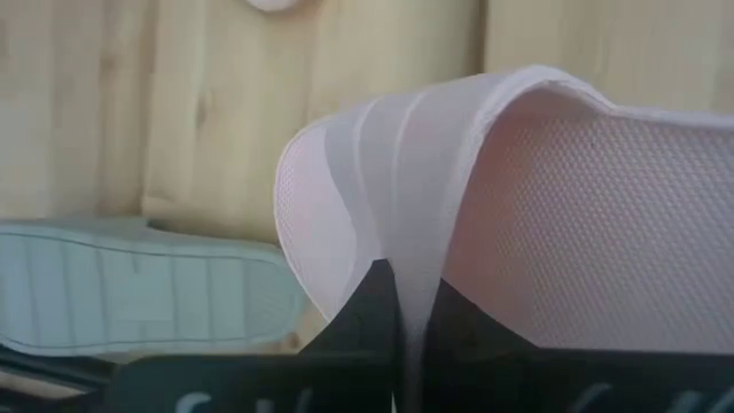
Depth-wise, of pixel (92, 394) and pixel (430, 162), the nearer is pixel (430, 162).
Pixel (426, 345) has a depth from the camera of 8 centimetres.
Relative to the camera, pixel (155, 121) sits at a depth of 31 centimetres.
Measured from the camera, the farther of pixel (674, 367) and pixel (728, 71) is pixel (728, 71).
